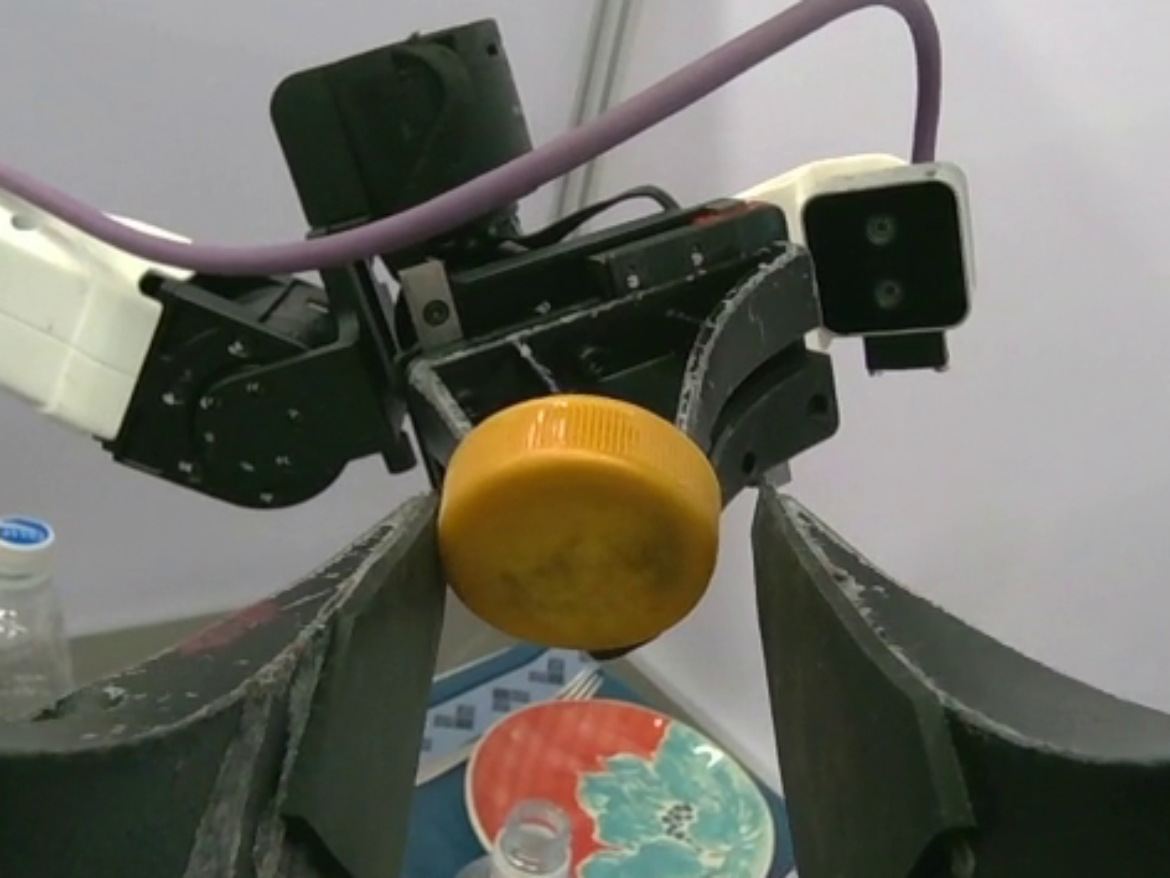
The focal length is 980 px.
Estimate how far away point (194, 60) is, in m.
0.712
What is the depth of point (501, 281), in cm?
22.5
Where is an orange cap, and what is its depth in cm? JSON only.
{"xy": [581, 504], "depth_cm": 12.6}
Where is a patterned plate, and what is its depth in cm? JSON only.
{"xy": [672, 832], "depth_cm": 67.8}
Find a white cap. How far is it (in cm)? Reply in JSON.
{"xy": [18, 541], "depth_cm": 47.3}
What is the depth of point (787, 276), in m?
0.238
